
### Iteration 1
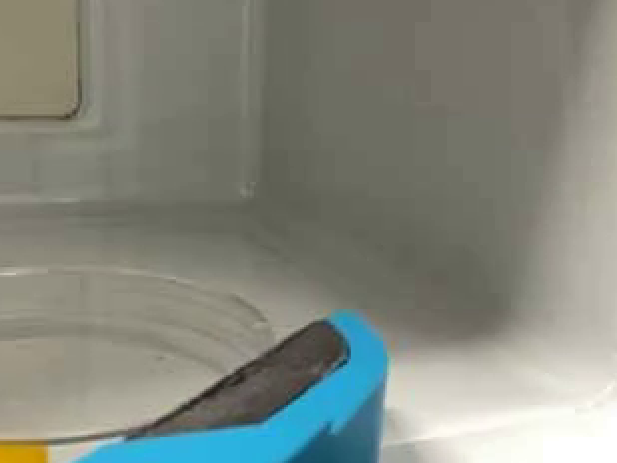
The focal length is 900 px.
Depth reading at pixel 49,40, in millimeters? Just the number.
344
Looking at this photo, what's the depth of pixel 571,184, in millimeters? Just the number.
210
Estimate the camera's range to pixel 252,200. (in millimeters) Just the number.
382

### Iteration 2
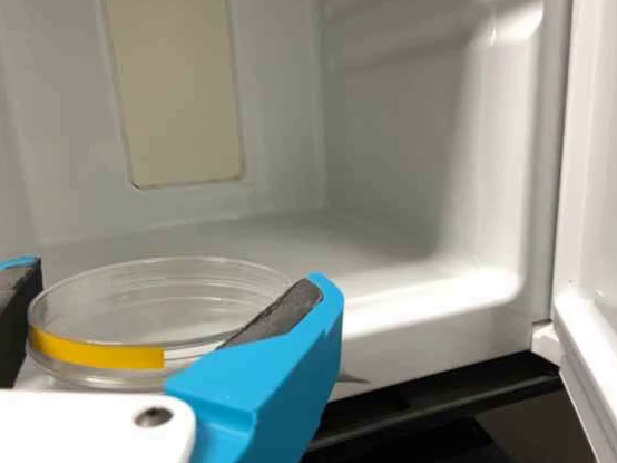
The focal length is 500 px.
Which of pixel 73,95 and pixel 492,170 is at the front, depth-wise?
pixel 492,170
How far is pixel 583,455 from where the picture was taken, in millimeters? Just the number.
285

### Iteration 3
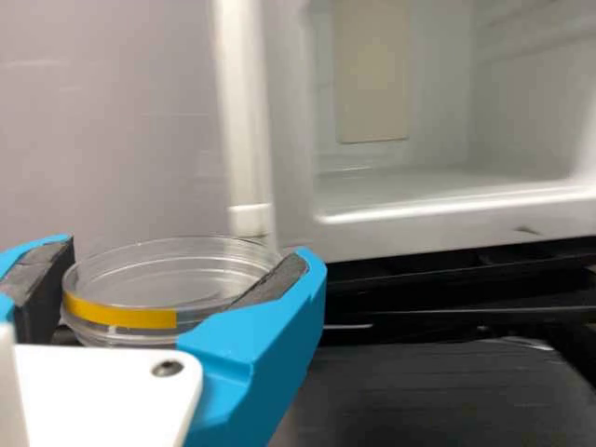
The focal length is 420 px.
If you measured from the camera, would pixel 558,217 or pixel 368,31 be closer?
pixel 558,217
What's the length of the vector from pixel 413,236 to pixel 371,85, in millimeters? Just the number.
293
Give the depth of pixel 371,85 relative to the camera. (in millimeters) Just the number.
535
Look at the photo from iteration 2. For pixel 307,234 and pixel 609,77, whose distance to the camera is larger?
pixel 307,234
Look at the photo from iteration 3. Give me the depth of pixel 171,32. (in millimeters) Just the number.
358
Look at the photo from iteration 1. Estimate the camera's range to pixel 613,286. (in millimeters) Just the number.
198
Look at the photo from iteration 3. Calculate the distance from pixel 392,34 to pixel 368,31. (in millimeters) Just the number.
30
